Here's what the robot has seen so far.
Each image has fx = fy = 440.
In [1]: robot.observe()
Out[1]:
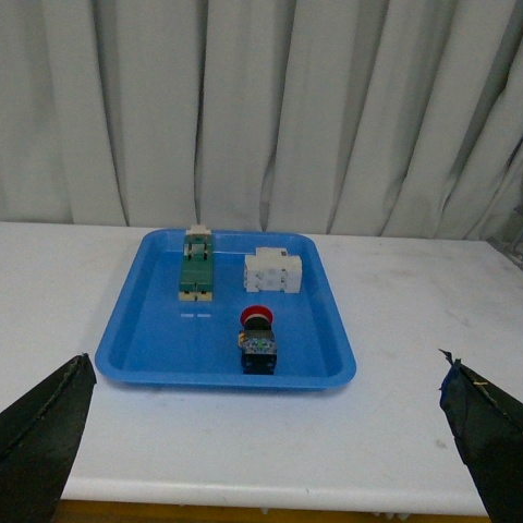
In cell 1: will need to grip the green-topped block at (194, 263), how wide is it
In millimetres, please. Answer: It's about 41 millimeters across.
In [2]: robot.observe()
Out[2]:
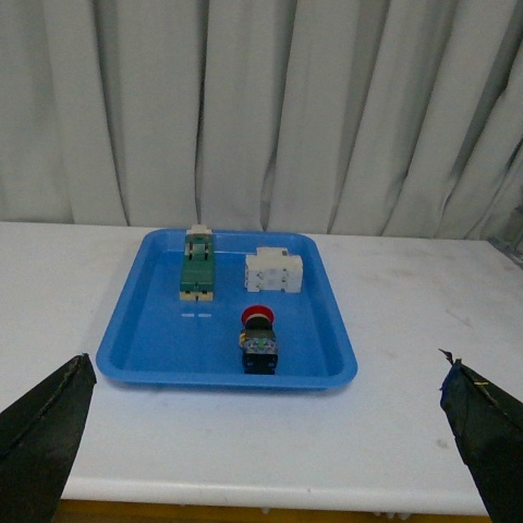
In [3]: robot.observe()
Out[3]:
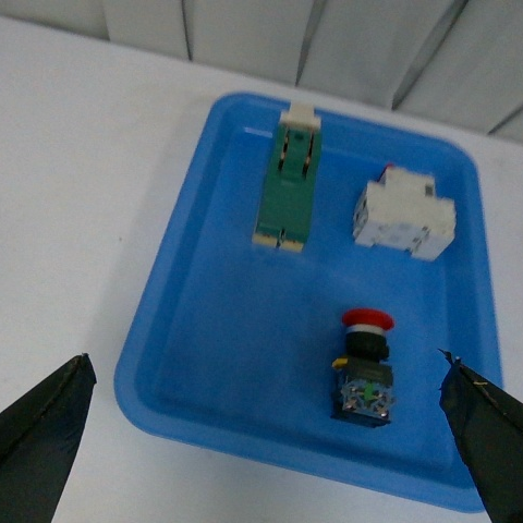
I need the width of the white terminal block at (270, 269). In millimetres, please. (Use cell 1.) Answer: Something like 75 millimeters.
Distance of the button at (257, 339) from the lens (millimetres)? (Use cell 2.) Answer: It's roughly 458 millimeters from the lens.
